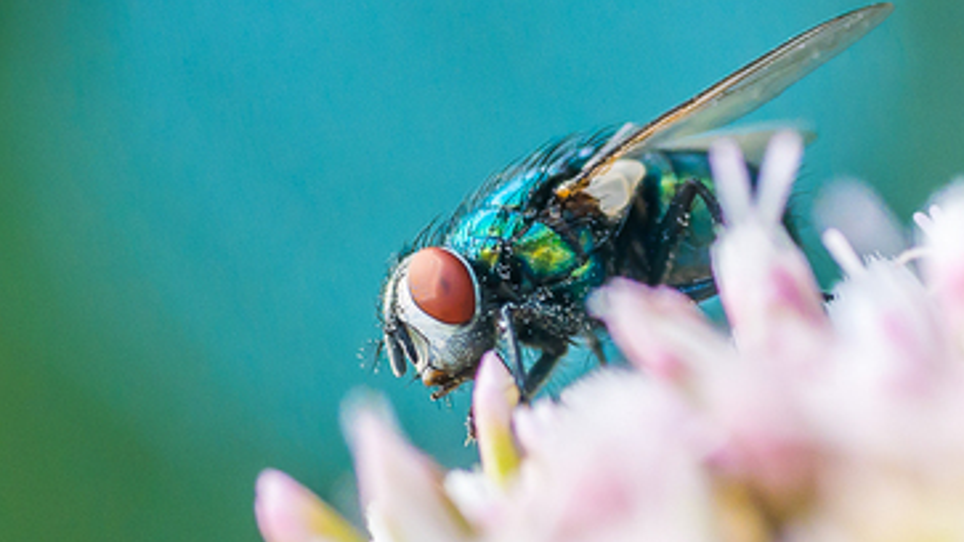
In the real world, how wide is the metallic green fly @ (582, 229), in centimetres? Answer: 0.4 centimeters
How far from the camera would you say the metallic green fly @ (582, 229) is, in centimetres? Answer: 4.1 centimeters
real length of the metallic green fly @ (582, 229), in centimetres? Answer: 1.1 centimeters
